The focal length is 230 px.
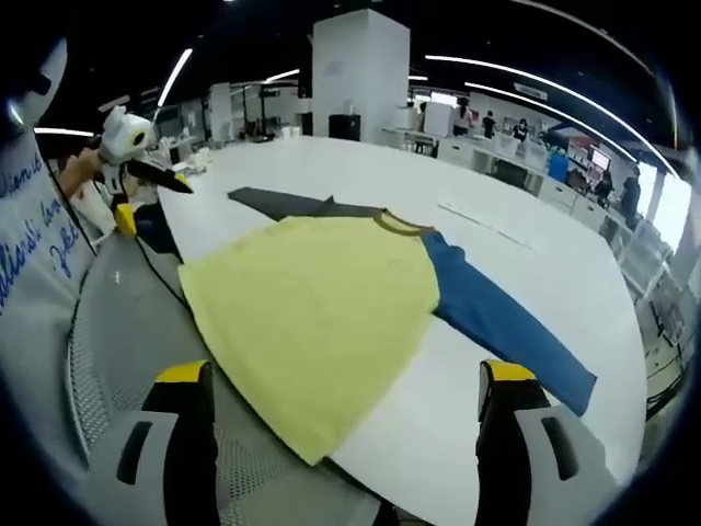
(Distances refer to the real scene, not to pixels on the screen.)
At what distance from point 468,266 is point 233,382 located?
0.39 meters

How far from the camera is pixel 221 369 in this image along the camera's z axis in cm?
22.0

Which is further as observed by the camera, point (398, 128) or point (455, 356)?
point (398, 128)

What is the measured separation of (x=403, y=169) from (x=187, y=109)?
19.854 ft

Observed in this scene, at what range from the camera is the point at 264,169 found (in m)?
0.83

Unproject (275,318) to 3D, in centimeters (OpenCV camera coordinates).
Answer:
(-9.1, 7.0, 28.3)

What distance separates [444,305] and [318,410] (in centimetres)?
21.5

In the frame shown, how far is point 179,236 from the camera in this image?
1.470ft

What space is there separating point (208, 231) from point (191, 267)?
13.7cm

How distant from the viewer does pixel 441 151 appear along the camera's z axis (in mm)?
2105

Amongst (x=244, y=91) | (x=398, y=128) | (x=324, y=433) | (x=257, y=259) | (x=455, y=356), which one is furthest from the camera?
(x=244, y=91)

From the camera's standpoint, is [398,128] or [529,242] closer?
[529,242]

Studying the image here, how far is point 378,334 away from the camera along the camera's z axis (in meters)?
0.27

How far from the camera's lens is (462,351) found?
0.804ft

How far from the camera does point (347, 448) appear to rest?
16.3cm

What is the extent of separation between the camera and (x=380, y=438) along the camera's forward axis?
0.17m

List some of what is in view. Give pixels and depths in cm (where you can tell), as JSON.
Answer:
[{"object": "blue sleeve", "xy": [504, 322], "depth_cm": 27.1}, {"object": "grey sleeve", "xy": [279, 203], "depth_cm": 55.9}, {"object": "grey mesh chair", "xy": [99, 329]}]

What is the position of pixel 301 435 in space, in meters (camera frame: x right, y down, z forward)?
(-0.041, 0.159, 0.169)
